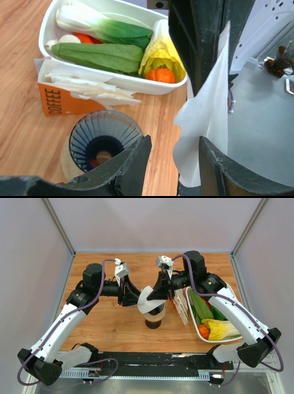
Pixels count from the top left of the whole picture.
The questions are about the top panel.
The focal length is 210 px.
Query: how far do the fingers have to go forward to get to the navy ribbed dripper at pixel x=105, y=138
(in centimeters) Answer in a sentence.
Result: The gripper's remaining advance to be level with the navy ribbed dripper at pixel x=105, y=138 is 9.5 cm.
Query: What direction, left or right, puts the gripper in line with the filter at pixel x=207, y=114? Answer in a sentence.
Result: To grasp the filter at pixel x=207, y=114, the jaws have to slide right.
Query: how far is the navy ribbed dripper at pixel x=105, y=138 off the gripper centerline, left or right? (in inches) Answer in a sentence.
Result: The sideways correction needed to align the end effector with the navy ribbed dripper at pixel x=105, y=138 is 4.2 in to the left.
